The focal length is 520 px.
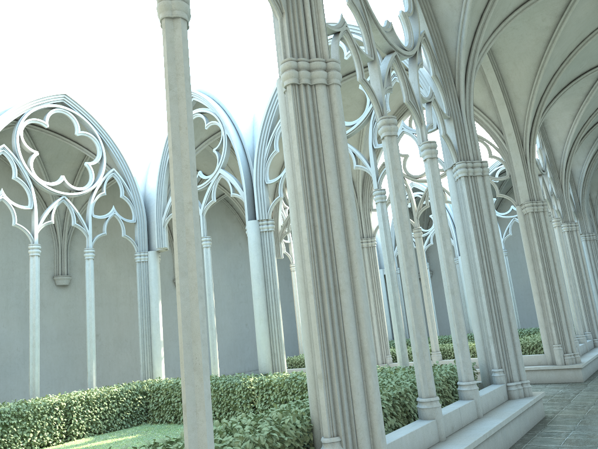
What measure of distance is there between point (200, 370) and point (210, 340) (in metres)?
8.89

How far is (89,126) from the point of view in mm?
12792

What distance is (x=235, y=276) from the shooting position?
72.2 ft

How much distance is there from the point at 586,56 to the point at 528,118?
7.86 feet

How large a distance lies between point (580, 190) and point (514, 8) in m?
11.5

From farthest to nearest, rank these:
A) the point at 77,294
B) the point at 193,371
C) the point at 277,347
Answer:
the point at 77,294, the point at 277,347, the point at 193,371

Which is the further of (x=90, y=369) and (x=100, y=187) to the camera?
(x=100, y=187)

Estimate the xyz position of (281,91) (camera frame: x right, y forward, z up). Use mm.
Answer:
(-172, 5011, 1285)

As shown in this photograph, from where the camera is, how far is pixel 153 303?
1296cm

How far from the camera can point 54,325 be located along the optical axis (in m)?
15.3

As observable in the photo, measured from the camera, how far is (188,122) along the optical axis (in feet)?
11.2

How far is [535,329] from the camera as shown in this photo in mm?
18755

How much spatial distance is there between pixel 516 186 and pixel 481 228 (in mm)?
4947

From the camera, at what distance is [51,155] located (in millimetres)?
14966

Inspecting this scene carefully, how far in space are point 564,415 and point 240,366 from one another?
1508cm

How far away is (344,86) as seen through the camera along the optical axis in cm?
1341

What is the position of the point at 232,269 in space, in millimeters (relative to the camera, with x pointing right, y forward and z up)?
(-2835, 21956, -1894)

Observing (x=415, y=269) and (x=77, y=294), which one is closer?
(x=415, y=269)

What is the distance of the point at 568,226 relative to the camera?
1577 cm

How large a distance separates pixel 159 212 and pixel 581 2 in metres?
10.6

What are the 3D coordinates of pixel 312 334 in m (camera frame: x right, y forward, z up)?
(0.11, 4.30, -0.91)

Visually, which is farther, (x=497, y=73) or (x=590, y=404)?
(x=497, y=73)

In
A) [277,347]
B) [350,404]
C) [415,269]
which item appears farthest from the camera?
[277,347]
